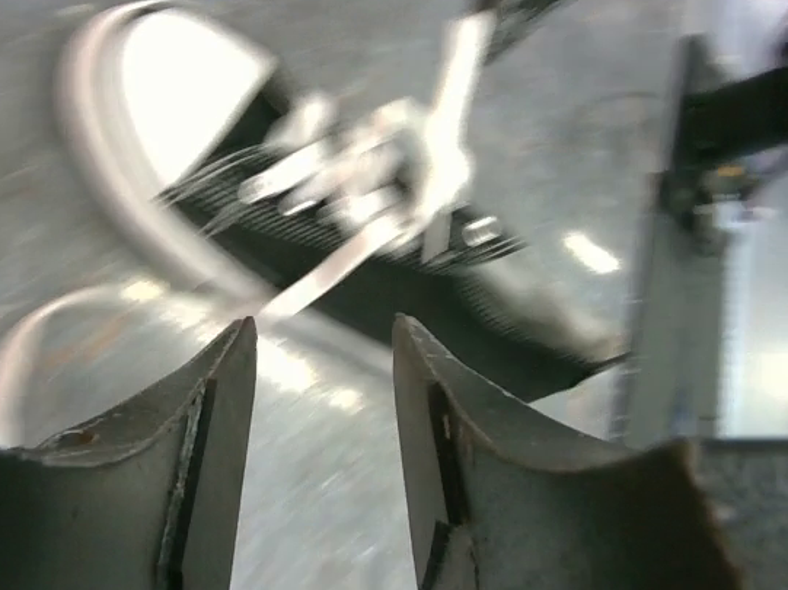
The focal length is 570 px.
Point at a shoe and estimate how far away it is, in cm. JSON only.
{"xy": [232, 174], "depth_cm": 20.5}
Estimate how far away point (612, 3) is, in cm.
45.3
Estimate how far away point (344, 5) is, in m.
0.304
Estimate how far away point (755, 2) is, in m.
0.616
